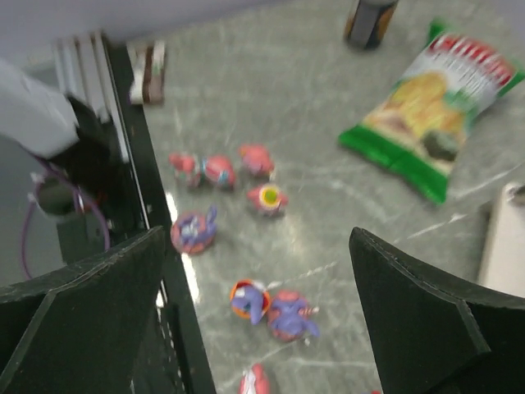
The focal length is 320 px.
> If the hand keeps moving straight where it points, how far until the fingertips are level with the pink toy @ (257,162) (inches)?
10.1
